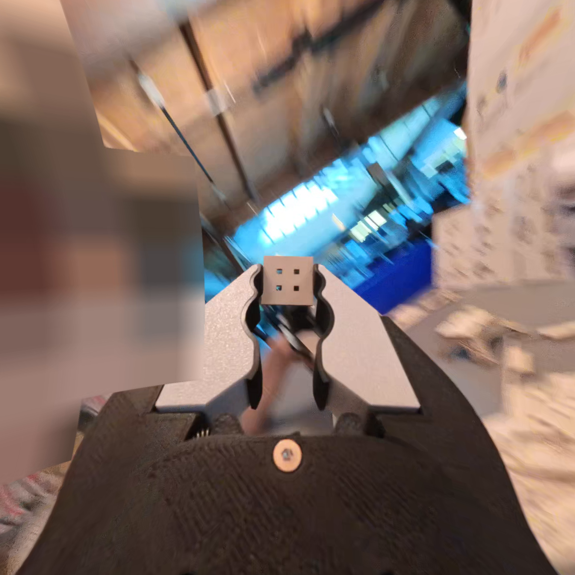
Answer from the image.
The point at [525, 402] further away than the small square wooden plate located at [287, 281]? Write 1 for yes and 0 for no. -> 1
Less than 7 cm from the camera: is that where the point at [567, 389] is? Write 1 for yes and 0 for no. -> 0
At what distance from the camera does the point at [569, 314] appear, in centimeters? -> 25.3 cm
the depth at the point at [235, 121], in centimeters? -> 347.9 cm
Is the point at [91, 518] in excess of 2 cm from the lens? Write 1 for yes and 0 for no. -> 1
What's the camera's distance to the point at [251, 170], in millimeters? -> 4738 mm
